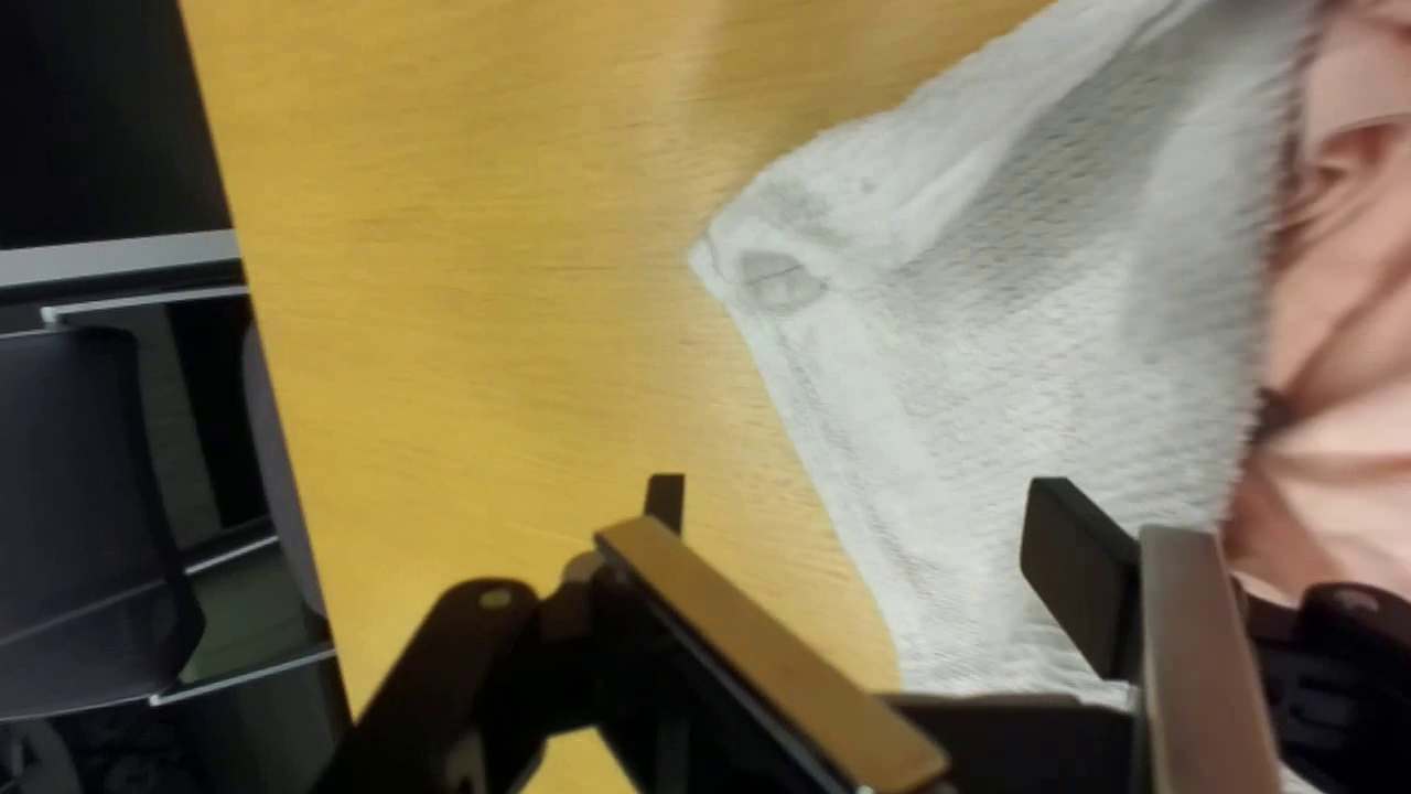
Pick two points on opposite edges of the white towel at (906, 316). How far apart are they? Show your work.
True size ≈ 17.7 cm
Opposite edges: (712, 290), (1258, 365)
Size in the image = √((1258 − 712)² + (365 − 290)²) = 551 px
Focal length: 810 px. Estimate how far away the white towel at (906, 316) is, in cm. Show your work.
Distance from the camera = focal length × true size ÷ size in the image = 810 × 17.7 ÷ 551 = 26.0 cm
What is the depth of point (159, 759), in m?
2.747
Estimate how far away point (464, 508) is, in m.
0.481
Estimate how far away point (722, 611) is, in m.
0.099
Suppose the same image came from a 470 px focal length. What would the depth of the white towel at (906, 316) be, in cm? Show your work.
Distance from the camera = focal length × true size ÷ size in the image = 470 × 17.7 ÷ 551 = 15.1 cm
